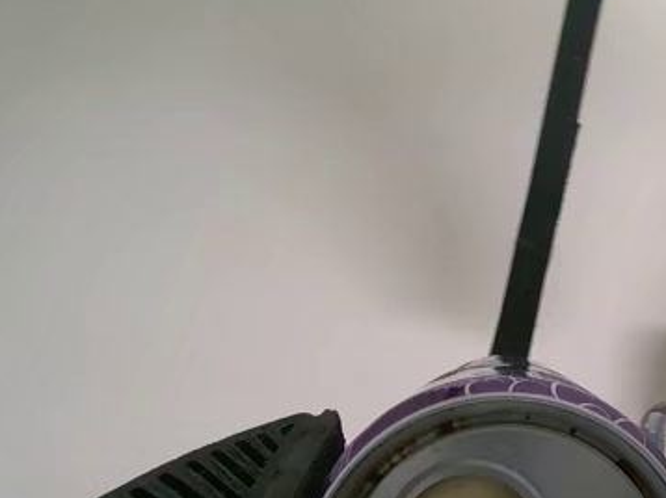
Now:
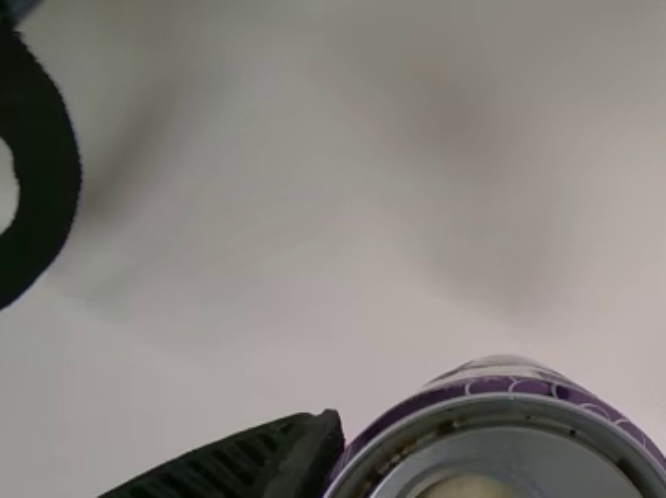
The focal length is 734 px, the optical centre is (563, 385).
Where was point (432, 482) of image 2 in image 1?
moved
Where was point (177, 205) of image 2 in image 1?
out of view
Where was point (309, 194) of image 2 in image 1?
out of view
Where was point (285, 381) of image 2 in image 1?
out of view
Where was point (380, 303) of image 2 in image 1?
[21, 267]
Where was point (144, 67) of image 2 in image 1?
out of view
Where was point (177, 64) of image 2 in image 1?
out of view
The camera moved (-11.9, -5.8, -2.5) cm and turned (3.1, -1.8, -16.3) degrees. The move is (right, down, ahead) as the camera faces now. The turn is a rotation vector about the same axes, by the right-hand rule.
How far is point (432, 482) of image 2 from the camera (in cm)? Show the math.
Match in image 1: it moved, so can't triangulate
Estimated depth ≈ 9.9 cm
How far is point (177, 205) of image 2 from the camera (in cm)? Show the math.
Match in image 1: out of view, so can't triangulate
Estimated depth ≈ 34.0 cm
